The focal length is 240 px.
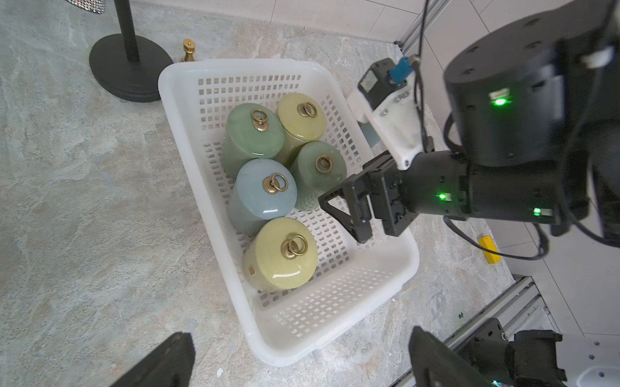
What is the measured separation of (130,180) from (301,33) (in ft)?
1.554

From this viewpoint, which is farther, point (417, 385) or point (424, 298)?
point (424, 298)

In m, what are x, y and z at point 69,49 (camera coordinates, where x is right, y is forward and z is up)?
(-0.343, 0.335, 0.193)

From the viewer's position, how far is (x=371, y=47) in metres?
0.679

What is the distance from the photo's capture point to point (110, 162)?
309mm

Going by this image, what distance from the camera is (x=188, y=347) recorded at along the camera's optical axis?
0.086 meters

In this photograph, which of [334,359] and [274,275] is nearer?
[274,275]

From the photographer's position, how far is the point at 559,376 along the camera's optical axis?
33.6cm

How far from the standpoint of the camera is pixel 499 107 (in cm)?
14.1

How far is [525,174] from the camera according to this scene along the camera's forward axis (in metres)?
0.162

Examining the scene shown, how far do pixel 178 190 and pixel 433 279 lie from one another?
491 mm

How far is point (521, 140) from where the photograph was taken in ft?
0.475

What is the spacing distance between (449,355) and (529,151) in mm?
136

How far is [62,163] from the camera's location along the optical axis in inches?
11.28

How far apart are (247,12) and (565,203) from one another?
0.595m

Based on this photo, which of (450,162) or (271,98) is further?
(271,98)

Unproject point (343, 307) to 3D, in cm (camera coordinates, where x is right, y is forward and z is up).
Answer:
(4.1, 28.2, -13.0)
